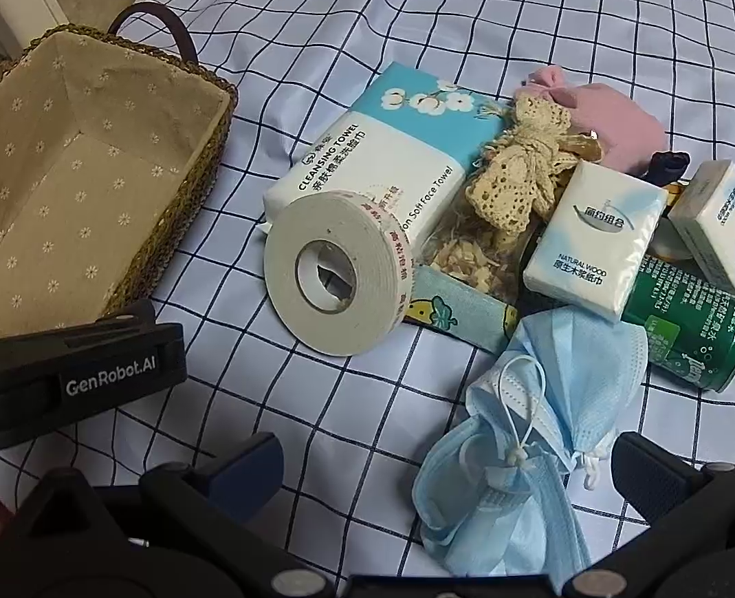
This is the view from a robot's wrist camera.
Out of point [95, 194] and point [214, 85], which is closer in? point [214, 85]
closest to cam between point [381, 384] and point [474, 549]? point [474, 549]
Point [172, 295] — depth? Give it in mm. 343
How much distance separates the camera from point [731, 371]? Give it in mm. 219
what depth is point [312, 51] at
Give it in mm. 378
